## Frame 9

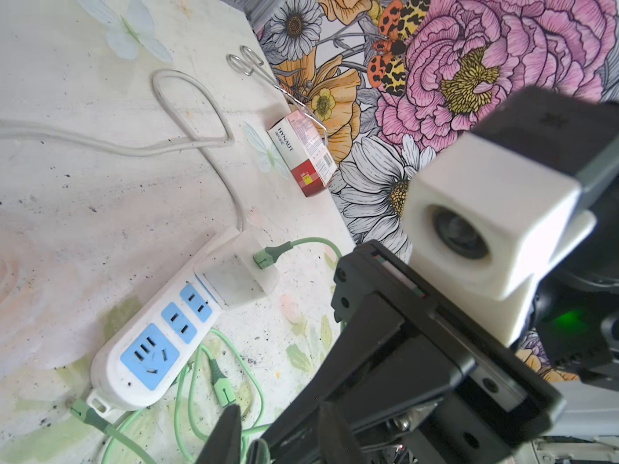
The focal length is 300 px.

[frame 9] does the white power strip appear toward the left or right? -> left
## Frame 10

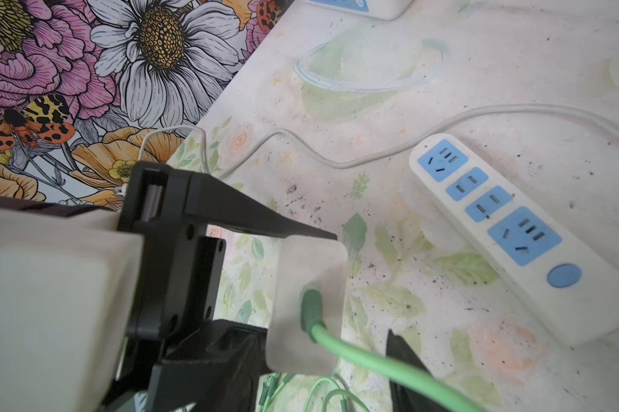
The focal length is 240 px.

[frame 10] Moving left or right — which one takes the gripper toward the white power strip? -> right
